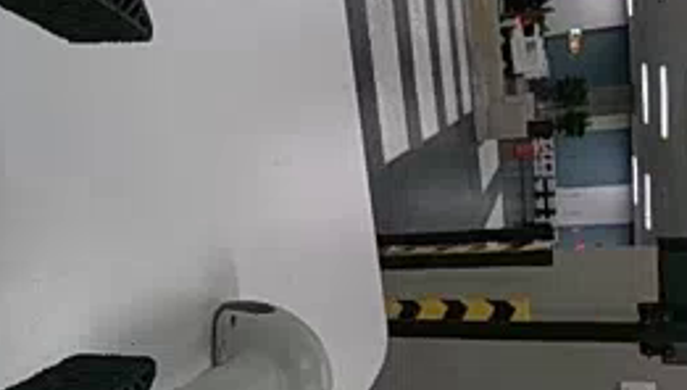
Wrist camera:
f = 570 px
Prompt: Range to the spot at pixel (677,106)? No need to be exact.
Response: 8.67 metres

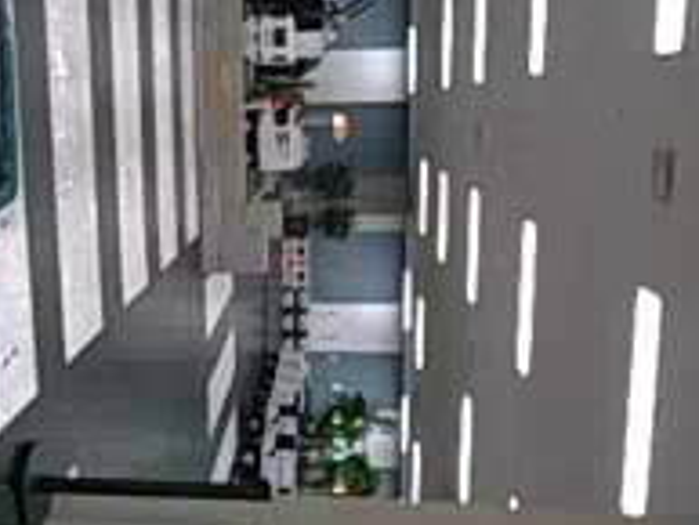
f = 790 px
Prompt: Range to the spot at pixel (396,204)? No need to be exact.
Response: 12.25 metres

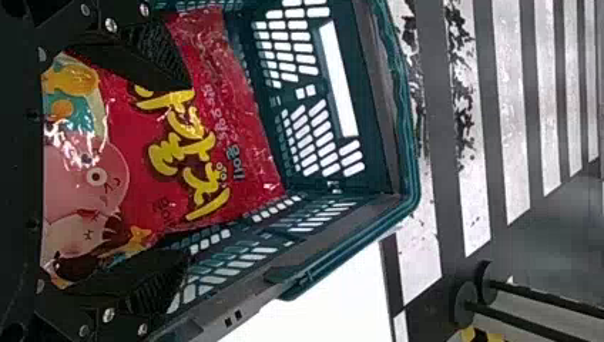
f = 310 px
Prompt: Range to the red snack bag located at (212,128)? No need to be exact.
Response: 0.24 metres

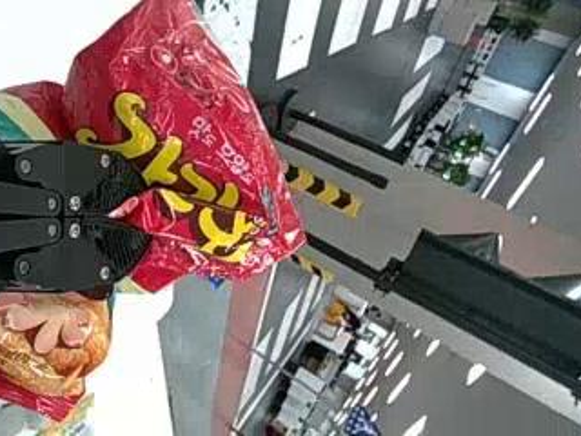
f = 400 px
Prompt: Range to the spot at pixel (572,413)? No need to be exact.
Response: 2.35 metres

